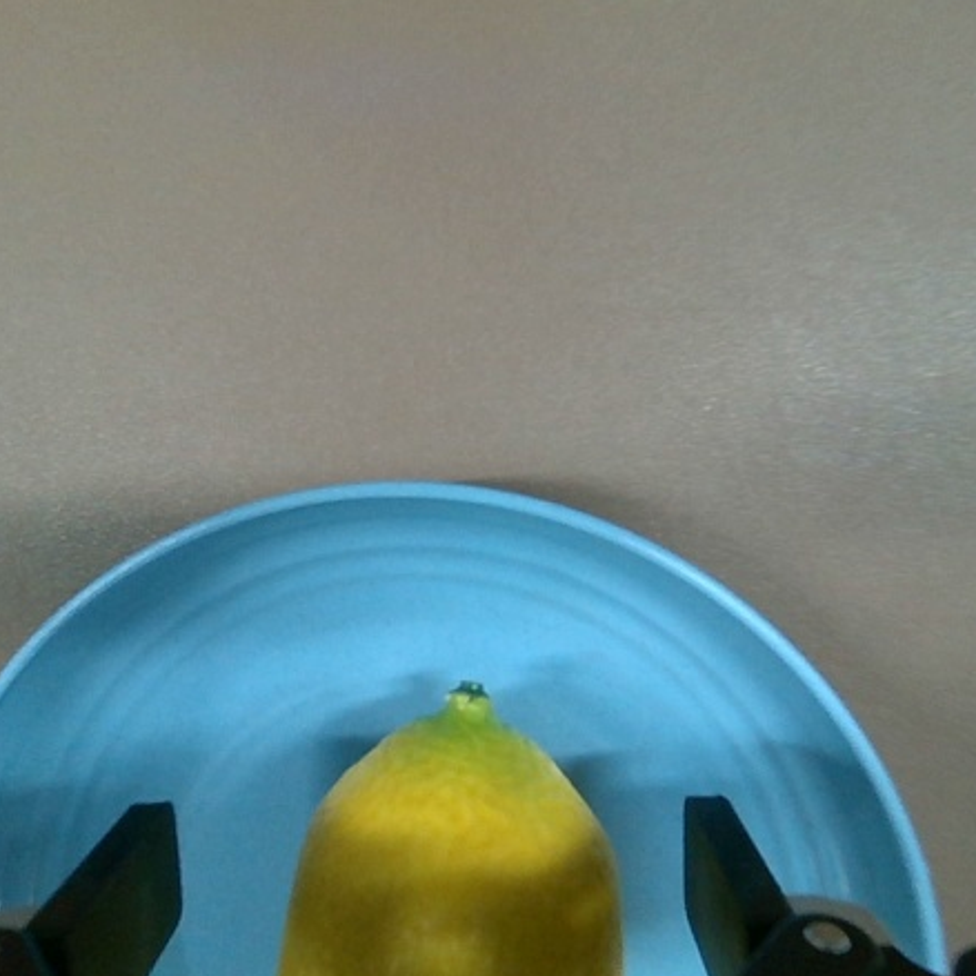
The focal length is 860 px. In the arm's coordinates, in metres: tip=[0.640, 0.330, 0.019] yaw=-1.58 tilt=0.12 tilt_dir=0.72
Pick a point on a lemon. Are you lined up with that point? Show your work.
Lemon: pixel (452, 883)
Where the gripper would land: (433, 810)
Error right in the picture: about 0.008 m
Error up in the picture: about 0.003 m
Picture right, in the arm's axes = (cos(yaw), sin(yaw)) = (cos(-1.58), sin(-1.58)) = (-0.009, -1.000)
Picture up, in the arm's axes = (-sin(yaw), cos(yaw)) = (1.000, -0.009)
Move = error right * picture right + error up * picture up = 0.008 * (-0.009, -1.000) + 0.003 * (1.000, -0.009) = (0.003, -0.008) m
Target = tip + move = (0.640, 0.330) + (0.003, -0.008) = (0.643, 0.322) m
Distance to move = sqrt(0.003^2 + (-0.008)^2) = 0.009 m
Lined up (within 0.02 m)? 0.009 < 0.02, so yes
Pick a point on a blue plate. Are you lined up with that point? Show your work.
Blue plate: pixel (105, 670)
Where the gripper would land: (433, 810)
Error right in the picture: about -0.064 m
Error up in the picture: about 0.026 m
Picture right, in the arm's axes = (cos(yaw), sin(yaw)) = (cos(-1.58), sin(-1.58)) = (-0.009, -1.000)
Picture up, in the arm's axes = (-sin(yaw), cos(yaw)) = (1.000, -0.009)
Move = error right * picture right + error up * picture up = -0.064 * (-0.009, -1.000) + 0.026 * (1.000, -0.009) = (0.027, 0.064) m
Target = tip + move = (0.640, 0.330) + (0.027, 0.064) = (0.667, 0.394) m
Distance to move = sqrt(0.027^2 + 0.064^2) = 0.069 m
Lined up (within 0.02 m)? 0.069 >= 0.02, so no
